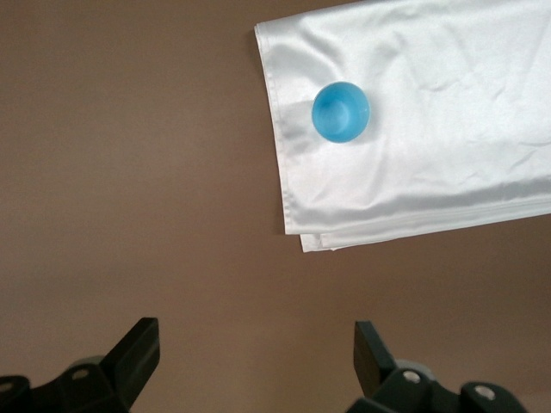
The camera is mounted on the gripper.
<question>So is the cloth seen at (448, 129) further from the camera than 100 centimetres, would you say? Reply YES or NO.</question>
<answer>NO</answer>
<question>From where the camera is, is the cup seen at (341, 113) the more distant one compared to point (40, 227)? Reply YES or NO.</question>
<answer>NO</answer>
<question>Using depth, how far is the cup seen at (341, 113) from the cloth seen at (448, 129)? [centimeters]</question>
<answer>19.8 centimetres</answer>
<question>Point (316, 123) is how far from point (40, 227)? [centimeters]</question>
<answer>47.7 centimetres</answer>
